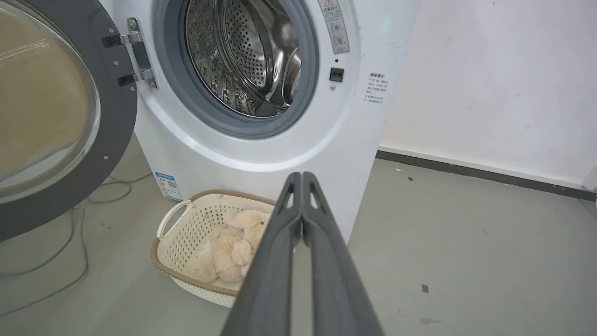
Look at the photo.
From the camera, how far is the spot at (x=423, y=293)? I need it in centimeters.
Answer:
Approx. 57.2 centimeters
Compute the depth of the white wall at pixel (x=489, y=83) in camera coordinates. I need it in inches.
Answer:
Approx. 29.1 inches
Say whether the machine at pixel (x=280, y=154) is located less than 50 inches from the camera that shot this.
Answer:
Yep
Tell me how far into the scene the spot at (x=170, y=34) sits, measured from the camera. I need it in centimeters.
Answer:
Approx. 44.6 centimeters
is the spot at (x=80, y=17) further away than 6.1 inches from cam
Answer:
Yep
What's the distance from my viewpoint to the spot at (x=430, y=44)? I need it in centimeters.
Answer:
Approx. 72.1 centimeters
